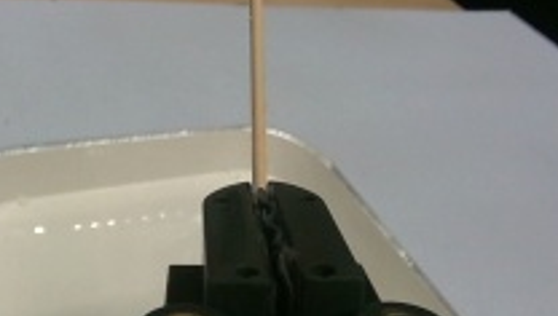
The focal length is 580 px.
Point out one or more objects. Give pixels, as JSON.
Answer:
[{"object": "thin wooden skewer", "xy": [256, 25]}]

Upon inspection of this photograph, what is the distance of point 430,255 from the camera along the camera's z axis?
0.25m

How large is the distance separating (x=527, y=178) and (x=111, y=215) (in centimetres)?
23.2

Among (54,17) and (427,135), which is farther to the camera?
(427,135)

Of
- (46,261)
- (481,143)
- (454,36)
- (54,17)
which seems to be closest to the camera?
(46,261)

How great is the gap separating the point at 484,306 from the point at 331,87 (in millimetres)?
143

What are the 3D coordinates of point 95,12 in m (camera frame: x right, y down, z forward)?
(-0.096, -0.076, 0.302)

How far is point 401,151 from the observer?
0.31m

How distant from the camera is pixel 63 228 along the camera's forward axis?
0.617ft

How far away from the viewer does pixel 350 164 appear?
28.0 centimetres

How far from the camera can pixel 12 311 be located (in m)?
0.16

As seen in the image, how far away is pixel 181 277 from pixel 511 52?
1.411ft

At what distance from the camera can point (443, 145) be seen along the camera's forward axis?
1.063 feet

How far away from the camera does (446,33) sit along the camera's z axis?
1.470 feet

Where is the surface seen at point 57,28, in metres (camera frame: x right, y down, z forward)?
(-0.108, -0.063, 0.279)

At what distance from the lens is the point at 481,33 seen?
0.47m

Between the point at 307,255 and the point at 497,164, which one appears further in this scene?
the point at 497,164
